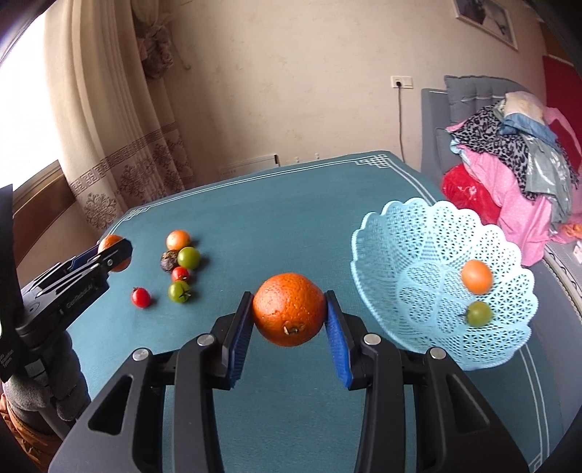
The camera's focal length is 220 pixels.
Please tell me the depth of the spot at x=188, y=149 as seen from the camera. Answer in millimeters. about 1319mm
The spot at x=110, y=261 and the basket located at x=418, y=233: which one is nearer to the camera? the spot at x=110, y=261
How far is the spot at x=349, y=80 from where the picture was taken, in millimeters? about 1120mm
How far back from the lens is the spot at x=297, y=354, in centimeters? about 19.5cm
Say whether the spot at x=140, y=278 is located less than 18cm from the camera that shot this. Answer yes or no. no
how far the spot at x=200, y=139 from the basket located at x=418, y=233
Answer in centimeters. about 144.0cm
